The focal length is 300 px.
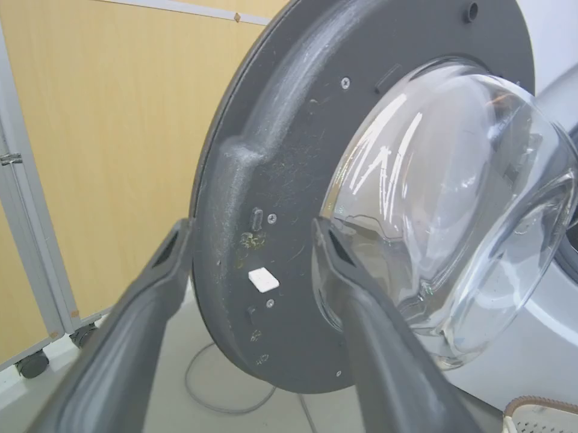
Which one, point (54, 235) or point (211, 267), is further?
point (54, 235)

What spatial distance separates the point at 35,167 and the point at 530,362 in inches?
38.40

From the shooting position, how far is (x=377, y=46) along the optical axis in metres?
0.219

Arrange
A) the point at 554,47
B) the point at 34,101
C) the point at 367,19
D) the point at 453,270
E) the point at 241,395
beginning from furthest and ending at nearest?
1. the point at 241,395
2. the point at 34,101
3. the point at 554,47
4. the point at 453,270
5. the point at 367,19

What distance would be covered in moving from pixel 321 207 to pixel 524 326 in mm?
518

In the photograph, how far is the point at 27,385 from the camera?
1.984ft

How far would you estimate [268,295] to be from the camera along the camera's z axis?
0.776 ft

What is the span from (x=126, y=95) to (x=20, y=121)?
200 millimetres

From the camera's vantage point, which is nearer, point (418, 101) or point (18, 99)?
point (418, 101)

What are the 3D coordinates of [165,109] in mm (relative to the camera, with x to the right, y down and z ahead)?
(-292, -251, 663)

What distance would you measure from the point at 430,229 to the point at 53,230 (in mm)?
679

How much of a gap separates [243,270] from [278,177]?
0.073m

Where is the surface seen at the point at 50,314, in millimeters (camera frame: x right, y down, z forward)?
(-538, 225, 609)

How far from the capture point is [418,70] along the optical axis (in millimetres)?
247

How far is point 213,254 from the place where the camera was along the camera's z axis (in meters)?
0.207

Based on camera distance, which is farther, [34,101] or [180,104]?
[180,104]

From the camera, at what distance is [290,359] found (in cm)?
27.5

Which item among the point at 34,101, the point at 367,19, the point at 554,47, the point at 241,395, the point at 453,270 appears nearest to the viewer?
the point at 367,19

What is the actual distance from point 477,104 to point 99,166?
2.161 feet

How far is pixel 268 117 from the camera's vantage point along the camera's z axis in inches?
7.83

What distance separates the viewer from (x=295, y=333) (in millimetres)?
266

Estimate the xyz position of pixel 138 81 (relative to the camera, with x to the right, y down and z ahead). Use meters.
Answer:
(-0.326, -0.292, 0.598)

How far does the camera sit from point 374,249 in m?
0.234
